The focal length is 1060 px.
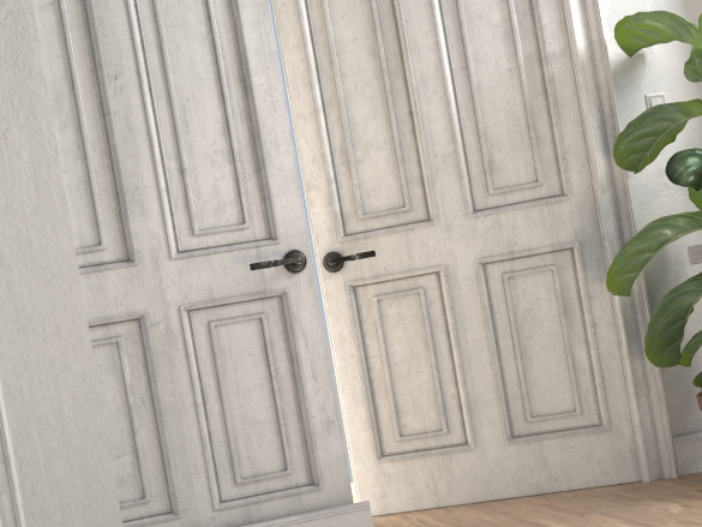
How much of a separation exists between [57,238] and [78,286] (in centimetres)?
17

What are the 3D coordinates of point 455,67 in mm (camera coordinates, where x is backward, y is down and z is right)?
(-4060, -721, 383)

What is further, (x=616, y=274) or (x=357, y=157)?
(x=357, y=157)

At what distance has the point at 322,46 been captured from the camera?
13.5 ft

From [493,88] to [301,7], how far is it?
787mm

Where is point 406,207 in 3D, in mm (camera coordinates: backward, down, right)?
(-4055, -209, 205)

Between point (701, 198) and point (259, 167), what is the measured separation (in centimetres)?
158

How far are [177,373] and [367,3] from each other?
5.27 feet

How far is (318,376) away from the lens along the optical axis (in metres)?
3.64

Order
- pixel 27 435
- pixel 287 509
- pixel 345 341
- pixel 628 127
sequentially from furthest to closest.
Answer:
1. pixel 345 341
2. pixel 628 127
3. pixel 287 509
4. pixel 27 435

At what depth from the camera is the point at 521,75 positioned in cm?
402

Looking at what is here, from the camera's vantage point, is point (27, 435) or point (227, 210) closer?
point (27, 435)

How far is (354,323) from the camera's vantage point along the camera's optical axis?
4.06 m

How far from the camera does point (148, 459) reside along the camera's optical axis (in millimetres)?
3474

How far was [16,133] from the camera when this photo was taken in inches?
135

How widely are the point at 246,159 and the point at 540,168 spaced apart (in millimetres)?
1100

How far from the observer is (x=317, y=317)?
144 inches

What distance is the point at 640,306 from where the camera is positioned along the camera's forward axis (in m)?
3.92

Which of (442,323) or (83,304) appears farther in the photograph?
(442,323)

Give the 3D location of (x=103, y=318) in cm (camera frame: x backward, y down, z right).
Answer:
(-346, 18, -81)

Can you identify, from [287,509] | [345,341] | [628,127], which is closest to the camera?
[287,509]

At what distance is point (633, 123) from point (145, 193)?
168 centimetres

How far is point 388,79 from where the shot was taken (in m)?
4.08
